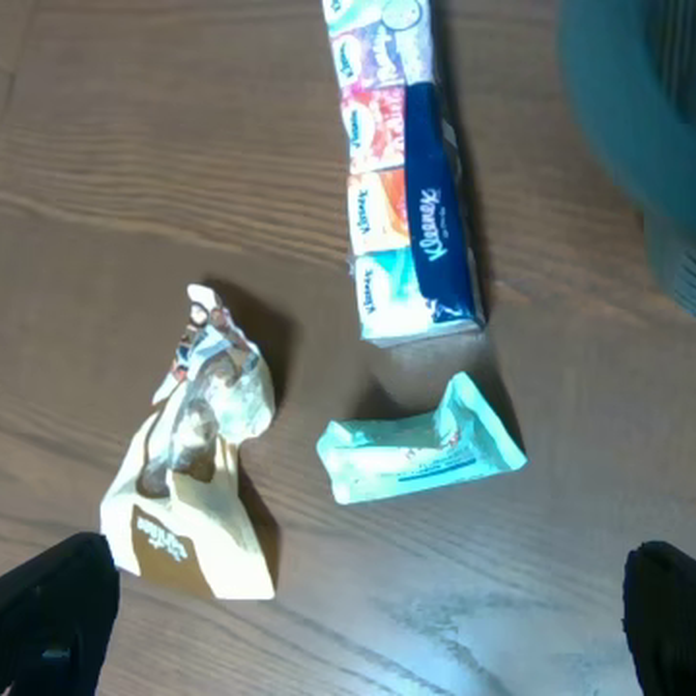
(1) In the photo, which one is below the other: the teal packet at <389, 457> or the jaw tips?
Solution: The jaw tips appear below the teal packet at <389, 457> in the photo.
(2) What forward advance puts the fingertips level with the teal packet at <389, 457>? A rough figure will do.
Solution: 24 centimeters.
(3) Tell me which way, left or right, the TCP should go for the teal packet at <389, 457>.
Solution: Right.
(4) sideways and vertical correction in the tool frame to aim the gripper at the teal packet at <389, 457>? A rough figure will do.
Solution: Right by 1 centimeter / down by 15 centimeters.
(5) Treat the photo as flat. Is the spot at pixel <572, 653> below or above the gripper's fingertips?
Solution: In the photo, the spot at pixel <572, 653> is below the gripper's fingertips.
